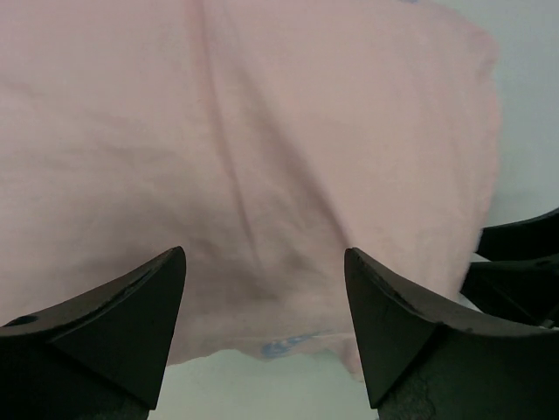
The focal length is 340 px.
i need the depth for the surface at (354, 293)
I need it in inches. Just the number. 5.3
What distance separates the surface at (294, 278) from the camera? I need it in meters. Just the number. 0.253
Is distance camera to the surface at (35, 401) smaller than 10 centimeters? yes
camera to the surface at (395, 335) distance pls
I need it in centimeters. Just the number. 8.7
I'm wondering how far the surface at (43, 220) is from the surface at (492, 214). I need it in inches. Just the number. 21.3
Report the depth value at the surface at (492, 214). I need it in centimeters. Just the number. 49.8
